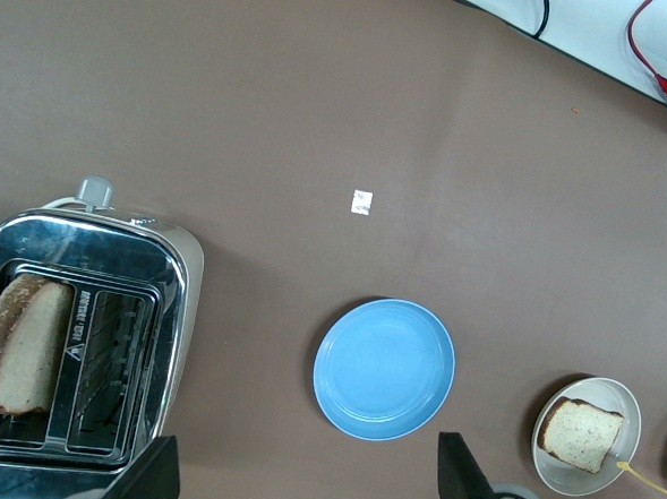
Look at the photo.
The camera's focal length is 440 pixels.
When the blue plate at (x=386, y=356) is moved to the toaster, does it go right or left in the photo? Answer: Left.
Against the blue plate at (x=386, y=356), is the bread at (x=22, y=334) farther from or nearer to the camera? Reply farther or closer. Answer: Closer.
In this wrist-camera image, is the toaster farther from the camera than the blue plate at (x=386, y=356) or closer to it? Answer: Closer.
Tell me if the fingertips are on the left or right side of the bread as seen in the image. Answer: Right.
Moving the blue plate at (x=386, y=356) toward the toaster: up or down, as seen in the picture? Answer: Up.
